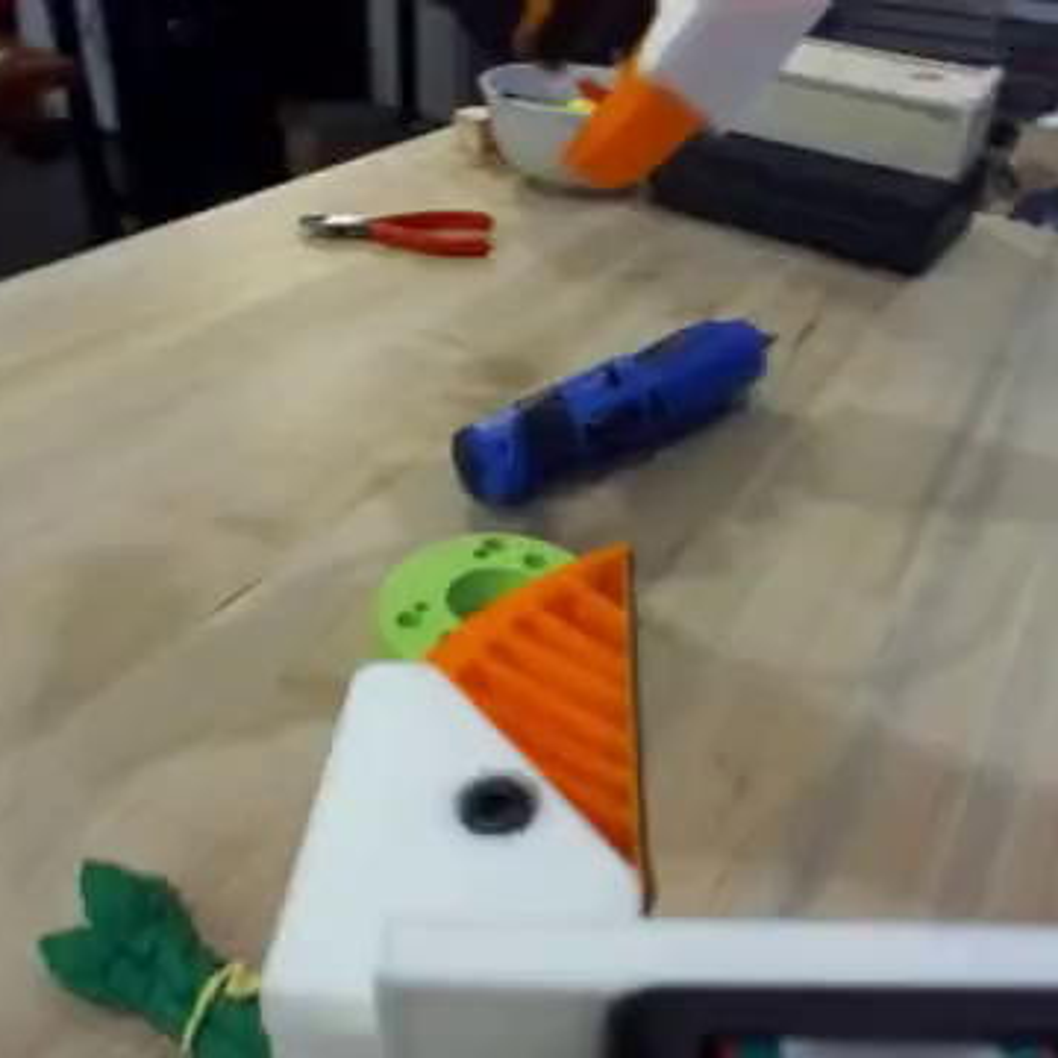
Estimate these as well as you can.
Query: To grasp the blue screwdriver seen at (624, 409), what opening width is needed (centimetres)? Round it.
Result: 5 centimetres
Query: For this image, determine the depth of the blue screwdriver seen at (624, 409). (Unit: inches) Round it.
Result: 20 inches
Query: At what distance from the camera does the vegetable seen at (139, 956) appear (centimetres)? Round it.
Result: 28 centimetres
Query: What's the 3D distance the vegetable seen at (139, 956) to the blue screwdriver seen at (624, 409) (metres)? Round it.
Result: 0.32 metres
